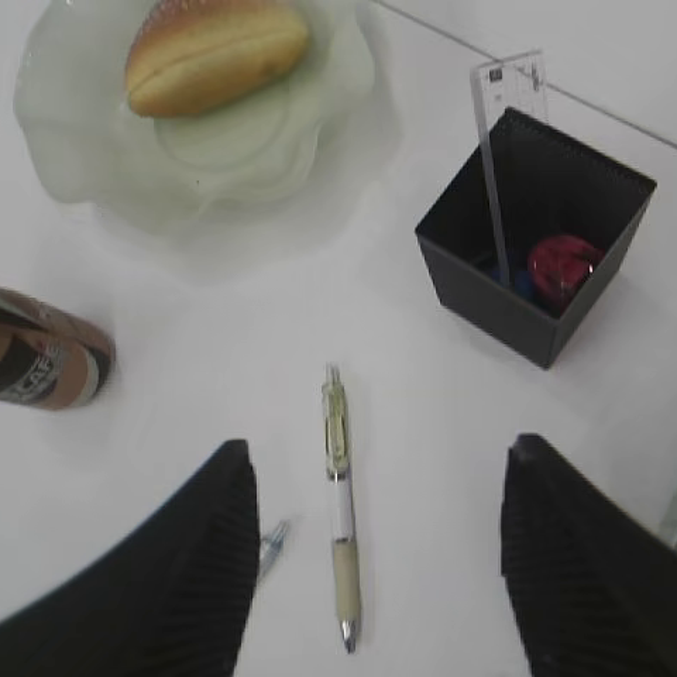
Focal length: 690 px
(1) Suppose the red pencil sharpener at (566, 263) stays put and the yellow-green pen at (339, 523) is blown toward it. Would the yellow-green pen at (339, 523) drift to the right in the photo?
Solution: Yes
(2) To move the view from the yellow-green pen at (339, 523) over to the red pencil sharpener at (566, 263), should the frame pan right or left?
Solution: Right
(3) Cropping slivers off the image's lower edge, which object is lost sooner, the yellow-green pen at (339, 523) or the red pencil sharpener at (566, 263)?
Solution: The yellow-green pen
(4) Reading the image line by line, starting at the top like a page of text, which of the yellow-green pen at (339, 523) or the red pencil sharpener at (566, 263) comes earlier?
Solution: The red pencil sharpener
